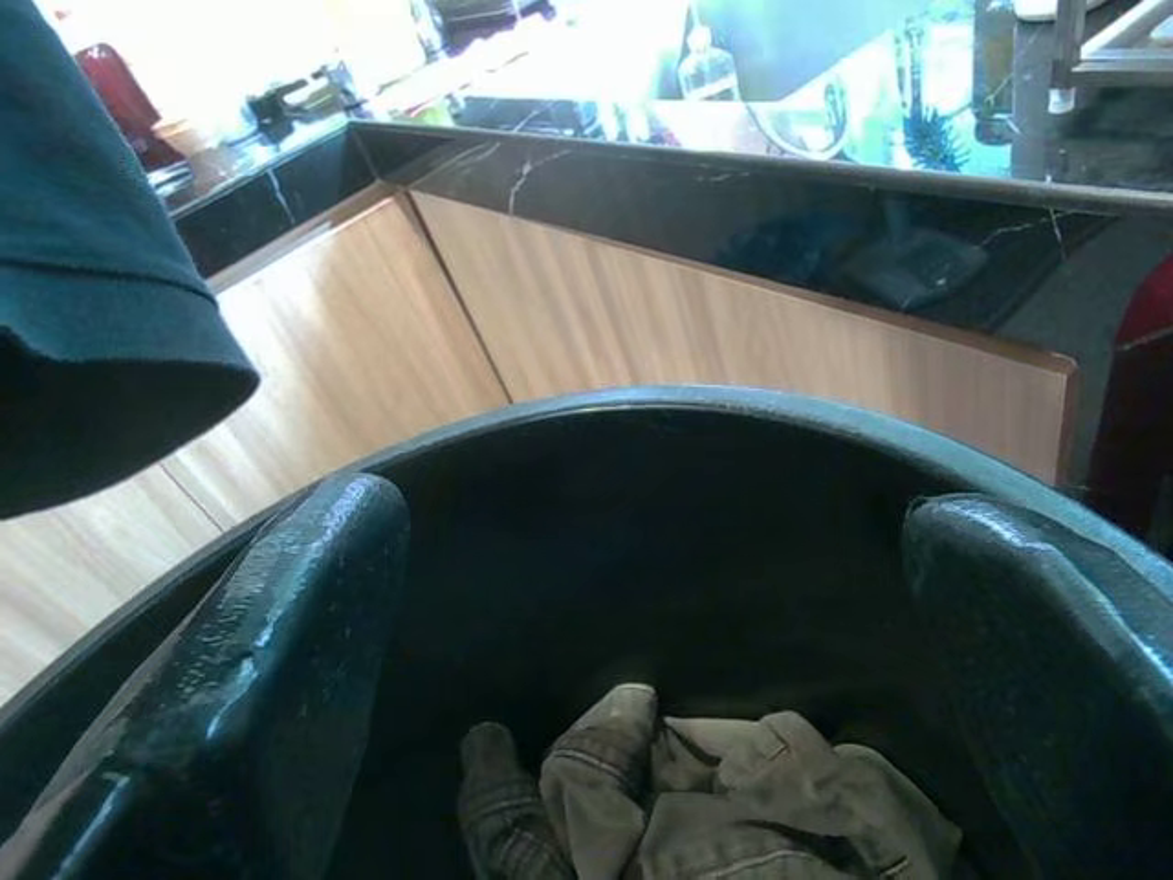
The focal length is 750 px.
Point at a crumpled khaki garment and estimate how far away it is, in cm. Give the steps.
Pixel: (735, 789)
Edges: (462, 781), (911, 781)
Size in the image = 911 - 462 = 449 px
Actual size: about 15.8 cm
Depth = focal length * actual size / size in the image = 750 * 15.8 / 449 = 26.4 cm
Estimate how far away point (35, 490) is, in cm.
20.7
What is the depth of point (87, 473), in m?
0.214
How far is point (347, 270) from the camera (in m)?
1.247
